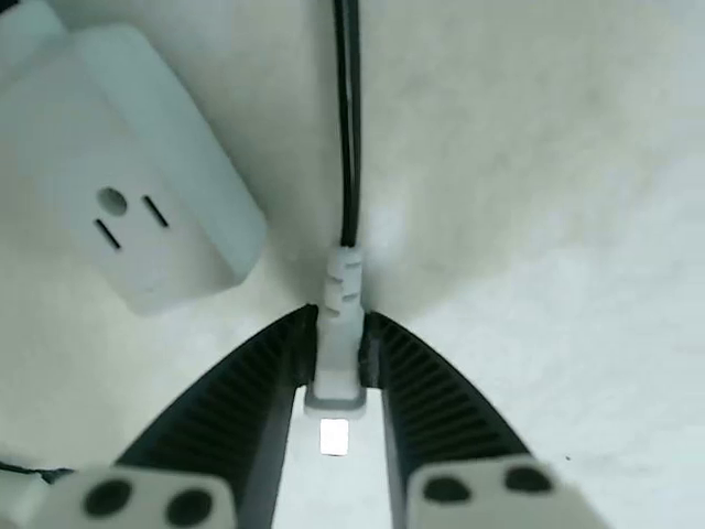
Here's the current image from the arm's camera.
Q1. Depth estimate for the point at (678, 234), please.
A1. Approx. 10.6cm

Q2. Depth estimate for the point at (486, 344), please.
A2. Approx. 12.7cm

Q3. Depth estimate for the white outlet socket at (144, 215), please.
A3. Approx. 9.3cm

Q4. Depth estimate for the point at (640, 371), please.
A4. Approx. 12.6cm

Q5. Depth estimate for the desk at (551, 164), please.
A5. Approx. 10.2cm

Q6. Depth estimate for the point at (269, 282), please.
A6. Approx. 12.4cm

